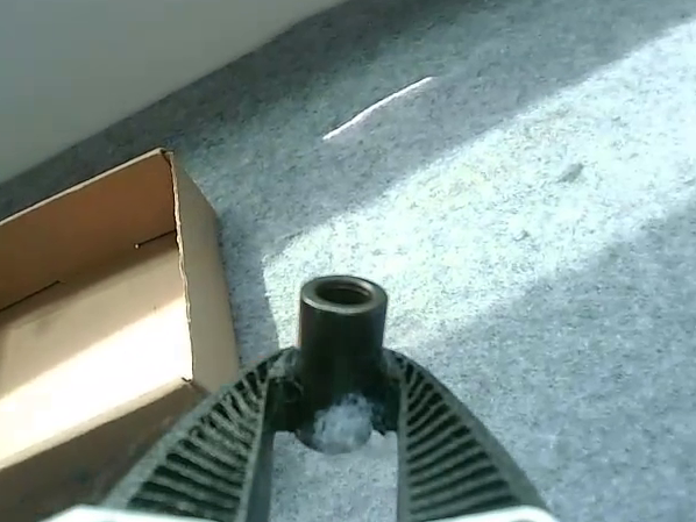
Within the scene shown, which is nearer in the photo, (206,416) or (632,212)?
(206,416)

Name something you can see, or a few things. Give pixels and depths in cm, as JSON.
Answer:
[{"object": "sleeve", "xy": [341, 327], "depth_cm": 10.2}]

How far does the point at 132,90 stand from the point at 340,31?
172 millimetres

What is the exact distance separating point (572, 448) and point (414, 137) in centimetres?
19.3

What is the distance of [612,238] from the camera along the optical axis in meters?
0.230

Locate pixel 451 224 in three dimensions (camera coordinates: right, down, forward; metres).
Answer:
(0.052, -0.018, 0.263)

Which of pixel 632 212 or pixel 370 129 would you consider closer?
pixel 632 212

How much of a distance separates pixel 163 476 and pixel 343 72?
339mm

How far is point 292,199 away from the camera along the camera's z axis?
312 mm

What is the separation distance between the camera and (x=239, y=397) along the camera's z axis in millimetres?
105

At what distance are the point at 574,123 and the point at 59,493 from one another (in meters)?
0.296

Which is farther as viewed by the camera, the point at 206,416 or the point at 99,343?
the point at 99,343

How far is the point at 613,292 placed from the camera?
215 millimetres

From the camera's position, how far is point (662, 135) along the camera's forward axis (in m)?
0.256

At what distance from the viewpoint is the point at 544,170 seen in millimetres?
266

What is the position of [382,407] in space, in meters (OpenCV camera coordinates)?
(0.007, 0.032, 0.114)

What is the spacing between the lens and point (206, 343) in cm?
21.5

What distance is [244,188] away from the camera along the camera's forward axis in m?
0.332
